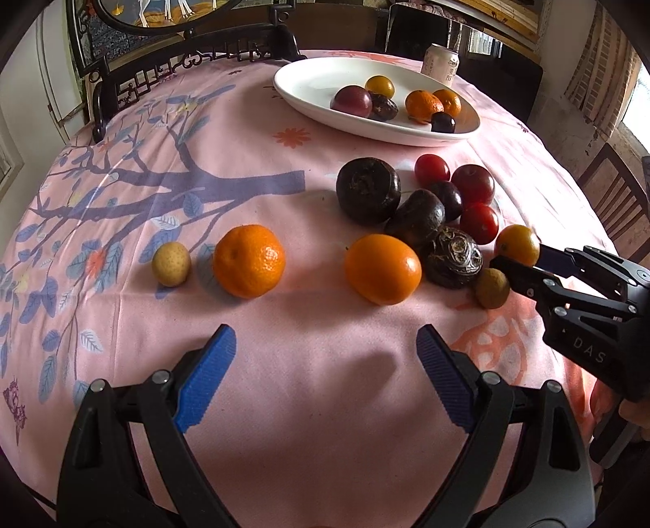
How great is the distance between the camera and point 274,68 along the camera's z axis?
13.61 inches

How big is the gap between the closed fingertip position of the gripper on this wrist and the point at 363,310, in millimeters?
22

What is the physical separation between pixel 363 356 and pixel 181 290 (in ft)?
0.356

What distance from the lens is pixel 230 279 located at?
0.379ft

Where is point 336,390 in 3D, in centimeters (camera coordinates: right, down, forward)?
(0.5, 6.4, 10.8)

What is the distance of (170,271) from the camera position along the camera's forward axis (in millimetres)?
118

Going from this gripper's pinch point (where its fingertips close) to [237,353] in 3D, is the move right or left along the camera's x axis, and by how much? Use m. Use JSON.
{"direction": "left", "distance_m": 0.044}

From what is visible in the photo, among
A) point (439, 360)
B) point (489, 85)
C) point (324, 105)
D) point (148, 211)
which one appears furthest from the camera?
point (489, 85)

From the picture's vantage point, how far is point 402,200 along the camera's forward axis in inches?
7.02

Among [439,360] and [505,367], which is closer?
[439,360]

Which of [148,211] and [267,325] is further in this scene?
[148,211]

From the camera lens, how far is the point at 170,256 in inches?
4.66

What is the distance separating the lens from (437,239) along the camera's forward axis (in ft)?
0.457

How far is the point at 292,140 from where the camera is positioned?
0.683 feet

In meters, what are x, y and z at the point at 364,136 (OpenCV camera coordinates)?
(0.038, -0.117, 0.219)

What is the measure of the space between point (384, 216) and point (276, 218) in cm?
7.0

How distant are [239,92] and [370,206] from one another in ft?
0.837

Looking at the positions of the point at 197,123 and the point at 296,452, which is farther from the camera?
the point at 197,123

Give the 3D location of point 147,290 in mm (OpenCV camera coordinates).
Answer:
(-110, 20, 125)

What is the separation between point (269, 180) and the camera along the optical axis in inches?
7.05

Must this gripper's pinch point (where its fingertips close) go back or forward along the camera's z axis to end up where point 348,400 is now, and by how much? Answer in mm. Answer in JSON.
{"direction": "back", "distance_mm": 25}

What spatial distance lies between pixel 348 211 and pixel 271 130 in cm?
12.8

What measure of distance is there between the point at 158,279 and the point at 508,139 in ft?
1.504

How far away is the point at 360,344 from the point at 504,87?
1997mm

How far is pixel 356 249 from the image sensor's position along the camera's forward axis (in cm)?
12.5

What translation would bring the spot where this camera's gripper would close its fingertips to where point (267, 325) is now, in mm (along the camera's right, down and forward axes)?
(-29, 1, -6)

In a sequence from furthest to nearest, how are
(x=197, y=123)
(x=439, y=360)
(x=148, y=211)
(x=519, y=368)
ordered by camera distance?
(x=197, y=123), (x=148, y=211), (x=519, y=368), (x=439, y=360)
